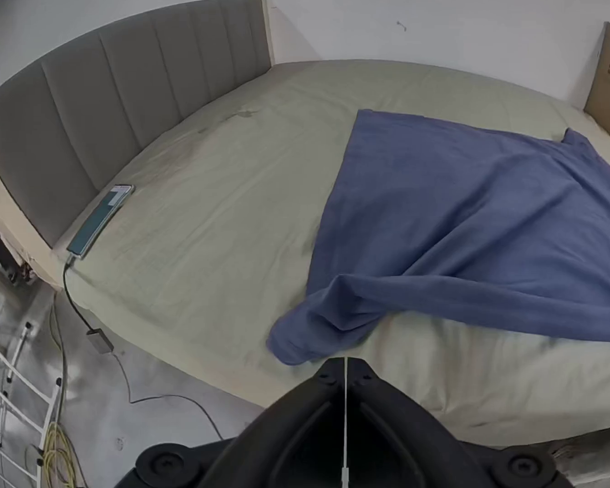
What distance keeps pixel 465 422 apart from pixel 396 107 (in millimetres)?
559

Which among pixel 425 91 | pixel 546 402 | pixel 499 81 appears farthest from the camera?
pixel 499 81

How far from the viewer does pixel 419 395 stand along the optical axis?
0.151 meters

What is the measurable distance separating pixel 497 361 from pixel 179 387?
10.71 inches

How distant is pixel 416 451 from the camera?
0.047 m

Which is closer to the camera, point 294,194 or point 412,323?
point 412,323

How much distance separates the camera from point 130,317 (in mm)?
239

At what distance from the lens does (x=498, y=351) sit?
0.155m

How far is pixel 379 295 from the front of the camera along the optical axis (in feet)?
0.581

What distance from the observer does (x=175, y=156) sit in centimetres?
47.2

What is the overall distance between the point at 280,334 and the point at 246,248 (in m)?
0.112

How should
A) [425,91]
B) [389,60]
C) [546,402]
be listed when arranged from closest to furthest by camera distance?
[546,402] → [425,91] → [389,60]

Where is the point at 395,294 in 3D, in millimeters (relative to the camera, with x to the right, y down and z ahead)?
(63, 36, 172)

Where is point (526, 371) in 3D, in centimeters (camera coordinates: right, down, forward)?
(17.3, 10.5, 13.7)

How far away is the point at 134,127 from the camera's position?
20.47 inches

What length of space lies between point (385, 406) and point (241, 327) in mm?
169

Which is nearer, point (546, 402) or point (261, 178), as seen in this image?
point (546, 402)

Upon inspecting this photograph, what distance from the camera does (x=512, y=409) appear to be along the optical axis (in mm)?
124

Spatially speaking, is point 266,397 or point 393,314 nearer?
point 266,397

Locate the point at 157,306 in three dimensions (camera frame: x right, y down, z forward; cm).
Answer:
(-15.7, 6.3, 24.4)

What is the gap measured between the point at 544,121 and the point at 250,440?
2.774 feet

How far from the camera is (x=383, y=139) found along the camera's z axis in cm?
38.9

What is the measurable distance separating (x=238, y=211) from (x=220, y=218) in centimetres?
2.4
